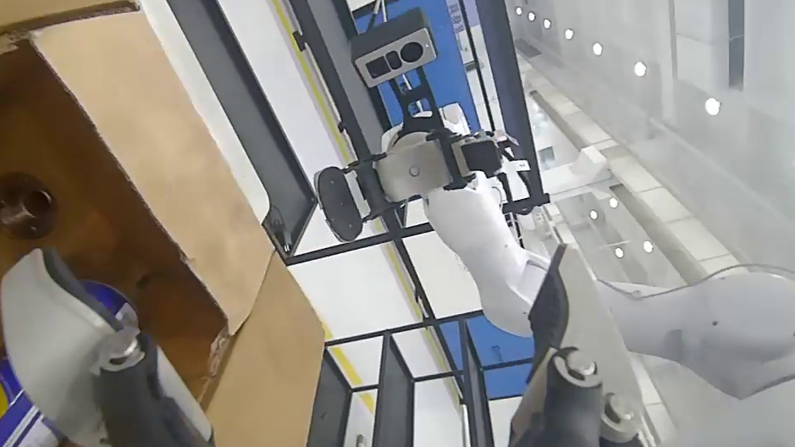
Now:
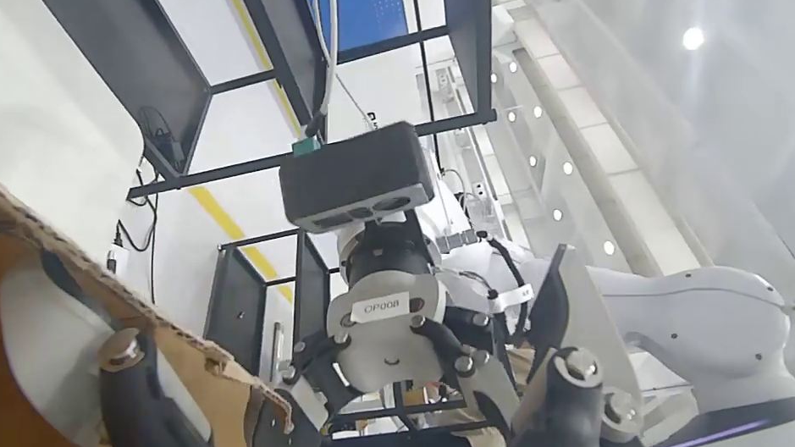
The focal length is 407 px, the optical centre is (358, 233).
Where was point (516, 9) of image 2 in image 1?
[608, 149]
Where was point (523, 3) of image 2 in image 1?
[615, 143]
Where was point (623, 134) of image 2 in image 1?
[750, 263]
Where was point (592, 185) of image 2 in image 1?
hidden
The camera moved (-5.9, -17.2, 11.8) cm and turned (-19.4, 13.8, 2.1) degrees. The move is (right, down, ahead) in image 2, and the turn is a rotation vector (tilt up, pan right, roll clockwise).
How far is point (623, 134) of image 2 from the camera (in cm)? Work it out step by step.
In image 1: (750, 263)
Lens distortion: too large to triangulate
Estimated depth ≈ 461.6 cm
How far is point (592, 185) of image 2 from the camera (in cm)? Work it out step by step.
In image 1: hidden, so can't triangulate
Estimated depth ≈ 479.5 cm
